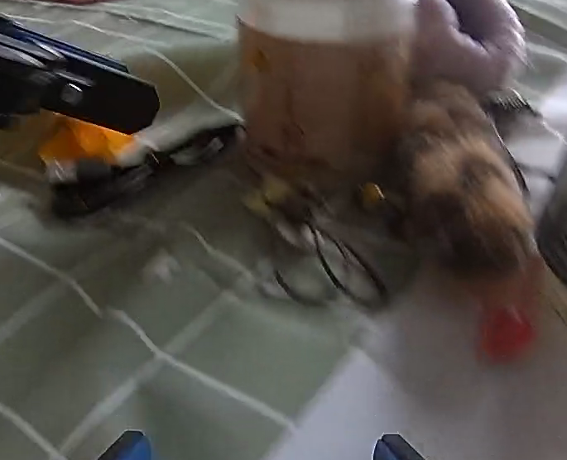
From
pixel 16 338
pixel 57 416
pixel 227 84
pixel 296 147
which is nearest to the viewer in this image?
pixel 57 416

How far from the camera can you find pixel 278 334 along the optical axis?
19.6 cm

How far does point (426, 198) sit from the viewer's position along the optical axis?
8.45 inches

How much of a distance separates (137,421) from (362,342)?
76 mm

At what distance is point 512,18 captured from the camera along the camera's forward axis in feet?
1.00

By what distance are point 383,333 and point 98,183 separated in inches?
5.19

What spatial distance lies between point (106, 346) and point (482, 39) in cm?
24.3

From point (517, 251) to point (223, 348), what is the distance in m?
0.10

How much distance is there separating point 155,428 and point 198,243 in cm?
8.3

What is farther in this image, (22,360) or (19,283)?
(19,283)

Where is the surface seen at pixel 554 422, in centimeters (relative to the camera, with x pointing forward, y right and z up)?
(17.4, 8.6, -5.8)

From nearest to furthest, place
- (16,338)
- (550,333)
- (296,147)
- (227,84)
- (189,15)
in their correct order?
(16,338) < (550,333) < (296,147) < (227,84) < (189,15)

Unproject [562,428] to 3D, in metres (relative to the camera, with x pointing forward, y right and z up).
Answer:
(0.172, 0.088, -0.060)

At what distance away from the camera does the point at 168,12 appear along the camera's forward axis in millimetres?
411

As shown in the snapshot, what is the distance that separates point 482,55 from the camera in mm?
290

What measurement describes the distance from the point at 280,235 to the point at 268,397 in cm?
7.6

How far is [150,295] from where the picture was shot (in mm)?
203

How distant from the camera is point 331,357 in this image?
0.19 metres

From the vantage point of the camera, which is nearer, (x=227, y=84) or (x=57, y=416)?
(x=57, y=416)

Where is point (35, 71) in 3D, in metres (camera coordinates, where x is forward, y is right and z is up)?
(0.130, -0.056, 0.037)

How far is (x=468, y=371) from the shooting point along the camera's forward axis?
0.19 meters

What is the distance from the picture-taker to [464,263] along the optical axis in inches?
7.78
